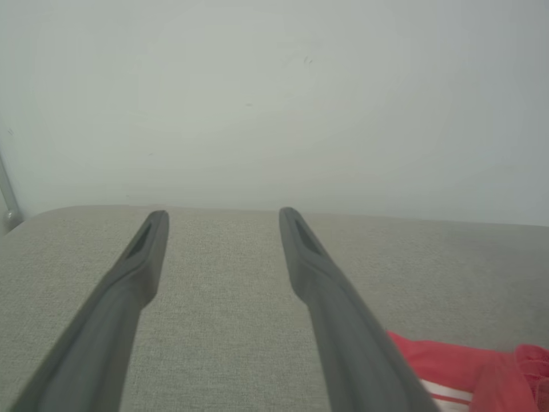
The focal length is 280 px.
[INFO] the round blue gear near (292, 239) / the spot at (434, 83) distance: round blue gear not visible
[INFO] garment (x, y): (473, 365)
